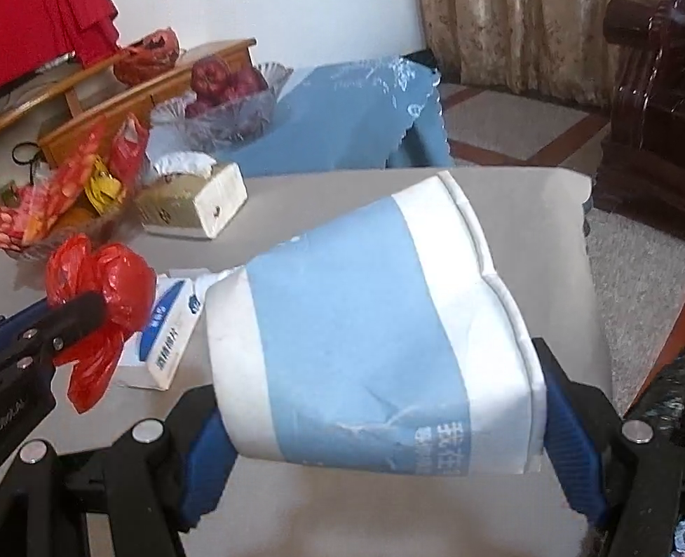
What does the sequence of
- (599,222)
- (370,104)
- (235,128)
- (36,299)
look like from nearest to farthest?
(36,299) → (235,128) → (370,104) → (599,222)

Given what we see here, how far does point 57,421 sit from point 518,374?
38.5 cm

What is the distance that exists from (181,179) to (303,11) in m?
1.789

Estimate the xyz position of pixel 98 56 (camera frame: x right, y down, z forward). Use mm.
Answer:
(-810, -675, 1083)

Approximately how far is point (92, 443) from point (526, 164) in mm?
1472

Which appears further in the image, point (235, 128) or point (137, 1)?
point (137, 1)

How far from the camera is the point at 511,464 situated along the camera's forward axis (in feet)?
0.308

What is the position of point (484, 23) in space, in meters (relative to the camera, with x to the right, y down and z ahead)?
(0.691, -1.275, 1.796)

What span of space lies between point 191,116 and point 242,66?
2.765 feet

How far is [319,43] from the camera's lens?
6.354 ft

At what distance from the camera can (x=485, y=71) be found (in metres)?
1.971

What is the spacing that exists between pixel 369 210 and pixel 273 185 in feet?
1.415

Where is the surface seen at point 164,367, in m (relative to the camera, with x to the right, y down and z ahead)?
(-0.141, 0.071, 0.315)

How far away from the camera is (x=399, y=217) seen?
0.366 ft

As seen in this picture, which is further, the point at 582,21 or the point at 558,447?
the point at 582,21

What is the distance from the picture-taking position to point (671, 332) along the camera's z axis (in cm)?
73.0

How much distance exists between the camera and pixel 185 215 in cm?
45.2

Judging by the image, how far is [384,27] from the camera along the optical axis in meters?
2.112

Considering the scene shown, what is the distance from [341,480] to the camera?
233mm

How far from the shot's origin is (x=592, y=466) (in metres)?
0.066

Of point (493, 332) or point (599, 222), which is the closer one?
point (493, 332)

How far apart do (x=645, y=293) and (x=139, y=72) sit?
161.3cm

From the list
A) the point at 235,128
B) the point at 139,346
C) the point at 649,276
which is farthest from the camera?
the point at 649,276
